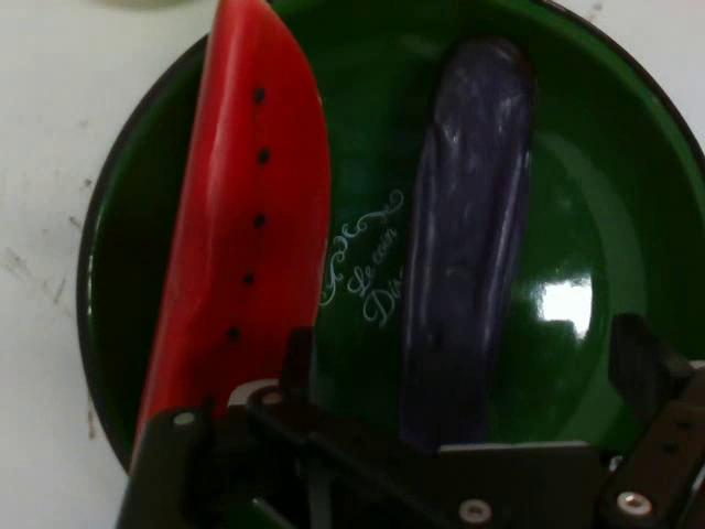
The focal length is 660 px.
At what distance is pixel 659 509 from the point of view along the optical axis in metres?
0.09

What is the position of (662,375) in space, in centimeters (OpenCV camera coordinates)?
(6.9, 2.5, 15.1)

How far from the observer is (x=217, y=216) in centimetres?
18.8

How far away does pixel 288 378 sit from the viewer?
150 mm

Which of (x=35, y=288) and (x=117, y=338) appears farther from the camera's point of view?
(x=35, y=288)

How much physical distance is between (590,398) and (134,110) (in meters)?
0.19

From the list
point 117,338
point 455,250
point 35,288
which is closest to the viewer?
point 455,250

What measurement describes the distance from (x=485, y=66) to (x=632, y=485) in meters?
0.15

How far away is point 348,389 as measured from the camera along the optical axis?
0.26m

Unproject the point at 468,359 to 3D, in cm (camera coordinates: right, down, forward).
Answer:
(3.8, 3.1, 21.7)

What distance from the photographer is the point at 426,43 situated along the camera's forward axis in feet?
0.77

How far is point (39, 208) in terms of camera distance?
27.0cm

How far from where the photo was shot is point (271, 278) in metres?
0.21

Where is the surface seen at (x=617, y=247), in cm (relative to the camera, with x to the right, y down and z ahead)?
(9.5, -0.6, 24.1)

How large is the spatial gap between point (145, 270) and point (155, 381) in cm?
6.7

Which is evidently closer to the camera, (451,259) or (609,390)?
(451,259)

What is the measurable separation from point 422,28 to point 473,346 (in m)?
0.11

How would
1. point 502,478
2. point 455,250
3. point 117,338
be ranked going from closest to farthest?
point 502,478, point 455,250, point 117,338

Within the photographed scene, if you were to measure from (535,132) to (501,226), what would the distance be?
47mm

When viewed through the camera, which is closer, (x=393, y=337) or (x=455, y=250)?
(x=455, y=250)

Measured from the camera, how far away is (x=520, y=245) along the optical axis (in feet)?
0.74

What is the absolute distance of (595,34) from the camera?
0.21 metres

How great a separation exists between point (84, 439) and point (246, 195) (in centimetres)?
13.9
